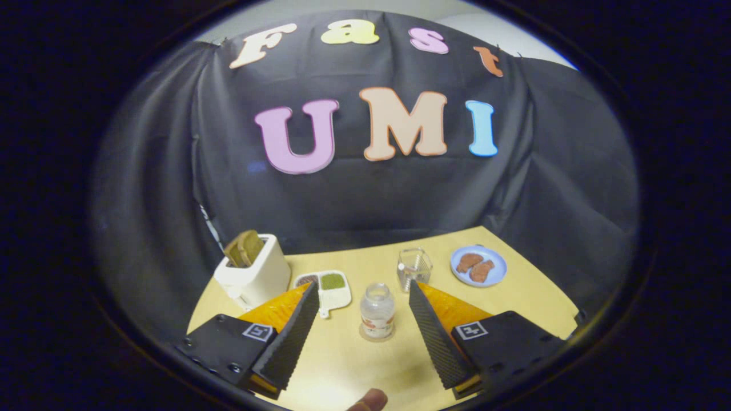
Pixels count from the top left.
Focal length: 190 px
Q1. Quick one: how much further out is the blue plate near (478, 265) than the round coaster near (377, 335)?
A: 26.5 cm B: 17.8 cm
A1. B

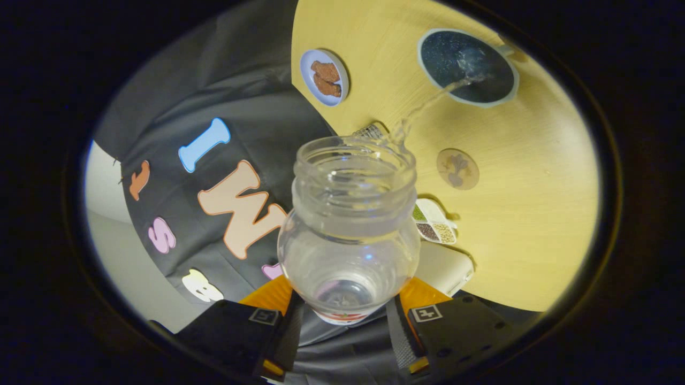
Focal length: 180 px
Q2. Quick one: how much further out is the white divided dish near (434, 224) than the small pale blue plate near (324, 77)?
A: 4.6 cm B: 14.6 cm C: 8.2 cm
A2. C

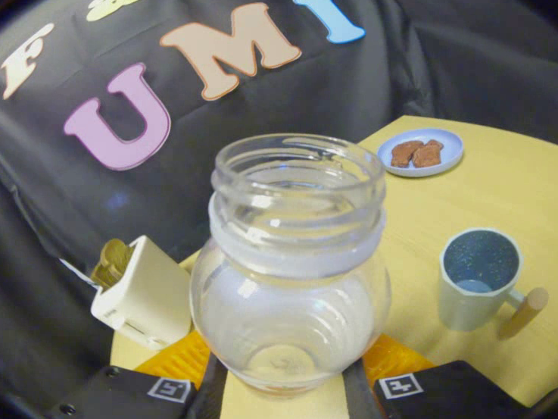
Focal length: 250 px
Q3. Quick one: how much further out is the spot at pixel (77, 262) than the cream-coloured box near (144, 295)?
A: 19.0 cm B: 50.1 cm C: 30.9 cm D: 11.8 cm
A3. C

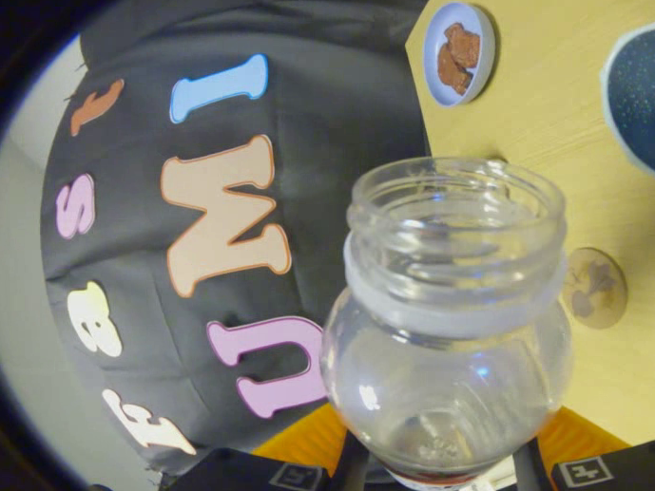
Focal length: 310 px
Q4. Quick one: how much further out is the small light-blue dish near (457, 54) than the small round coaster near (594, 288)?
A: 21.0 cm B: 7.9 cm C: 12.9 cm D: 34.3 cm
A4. C

